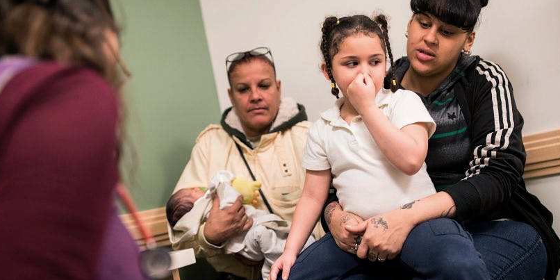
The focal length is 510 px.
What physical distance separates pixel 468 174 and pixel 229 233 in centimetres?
76

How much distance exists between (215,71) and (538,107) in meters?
1.45

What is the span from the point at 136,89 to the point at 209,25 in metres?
0.63

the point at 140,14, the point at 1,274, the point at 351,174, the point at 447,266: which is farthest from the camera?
the point at 140,14

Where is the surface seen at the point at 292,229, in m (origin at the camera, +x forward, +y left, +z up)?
(1.45, -0.04, -0.26)

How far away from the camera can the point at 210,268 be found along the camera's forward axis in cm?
229

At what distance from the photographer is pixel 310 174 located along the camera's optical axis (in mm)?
1498

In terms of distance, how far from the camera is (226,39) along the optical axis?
2.50 m

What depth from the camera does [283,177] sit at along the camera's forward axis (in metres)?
1.91

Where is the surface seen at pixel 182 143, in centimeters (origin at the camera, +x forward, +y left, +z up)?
(228, 44, -2)

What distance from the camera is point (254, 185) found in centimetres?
182

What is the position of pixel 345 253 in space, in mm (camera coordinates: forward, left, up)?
(1348, -174, -302)

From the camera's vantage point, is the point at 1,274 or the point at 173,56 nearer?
the point at 1,274

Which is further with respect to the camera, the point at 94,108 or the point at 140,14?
the point at 140,14

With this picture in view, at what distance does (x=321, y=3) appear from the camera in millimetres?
2221

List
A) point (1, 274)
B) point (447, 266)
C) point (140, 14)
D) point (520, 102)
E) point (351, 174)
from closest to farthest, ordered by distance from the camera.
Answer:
point (1, 274) < point (447, 266) < point (351, 174) < point (520, 102) < point (140, 14)

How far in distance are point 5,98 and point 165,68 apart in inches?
71.7

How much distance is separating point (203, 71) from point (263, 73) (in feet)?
1.92

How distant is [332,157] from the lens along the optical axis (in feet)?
4.67

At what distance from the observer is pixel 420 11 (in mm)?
1548

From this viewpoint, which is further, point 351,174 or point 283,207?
point 283,207

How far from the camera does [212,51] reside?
2546mm

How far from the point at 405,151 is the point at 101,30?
84 centimetres
